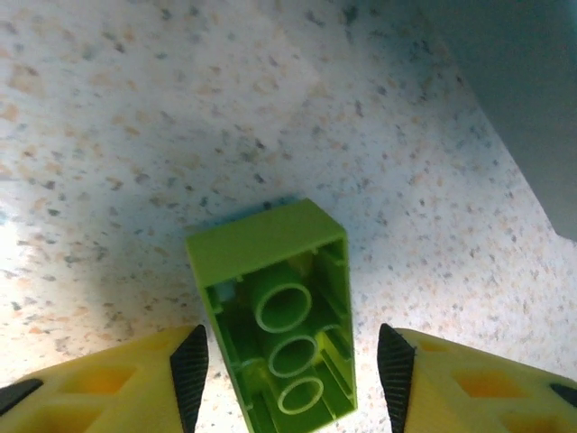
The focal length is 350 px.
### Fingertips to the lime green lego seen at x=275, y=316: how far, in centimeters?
1.7 centimeters

